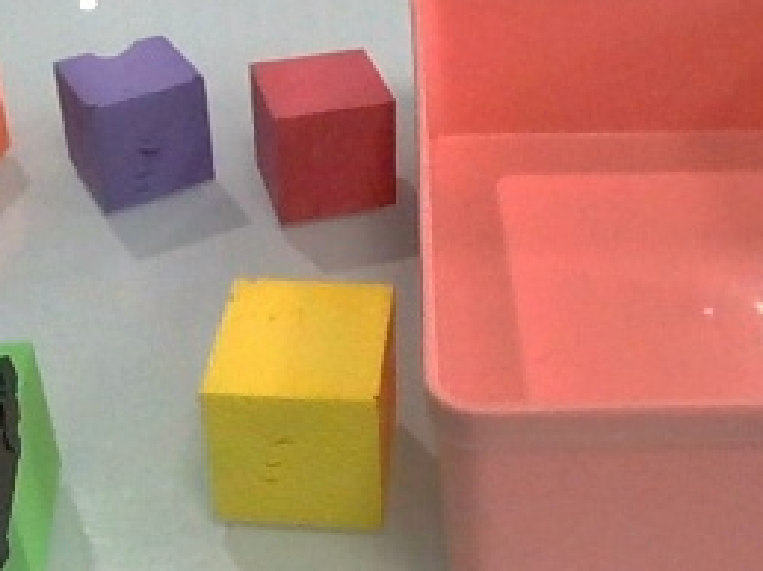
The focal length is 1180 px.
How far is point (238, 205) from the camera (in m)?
0.60
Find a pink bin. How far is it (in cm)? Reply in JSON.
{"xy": [752, 226], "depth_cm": 56.9}
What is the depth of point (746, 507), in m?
0.34
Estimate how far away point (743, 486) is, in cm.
33.4
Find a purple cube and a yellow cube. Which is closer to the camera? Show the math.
Purple cube: at (134, 107), depth ≈ 57.0 cm
Yellow cube: at (297, 383), depth ≈ 39.1 cm
Depths: 39.1 < 57.0
Closer: yellow cube
